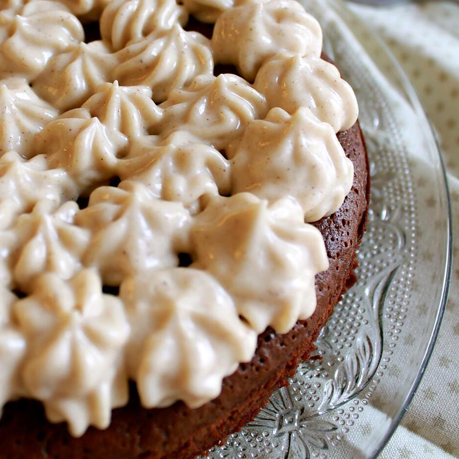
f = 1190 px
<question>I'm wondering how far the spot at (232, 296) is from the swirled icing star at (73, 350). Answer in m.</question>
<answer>0.040</answer>
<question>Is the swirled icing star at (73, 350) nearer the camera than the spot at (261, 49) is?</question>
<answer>Yes.</answer>
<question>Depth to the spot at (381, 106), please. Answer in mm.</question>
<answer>365</answer>
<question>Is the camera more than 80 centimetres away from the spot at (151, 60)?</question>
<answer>No.</answer>
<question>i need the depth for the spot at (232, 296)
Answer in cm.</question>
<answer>28.1</answer>
